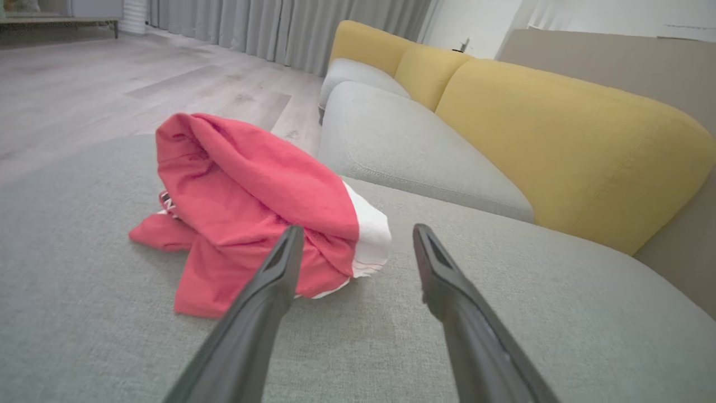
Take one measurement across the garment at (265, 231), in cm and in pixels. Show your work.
Physical size ≈ 18.0 cm
Edge pixels: (160, 204), (385, 263)
Size in the image = √((385 − 160)² + (263 − 204)²) = 233 px
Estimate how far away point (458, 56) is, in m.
1.553
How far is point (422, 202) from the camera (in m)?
0.439
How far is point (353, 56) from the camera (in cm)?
262.1
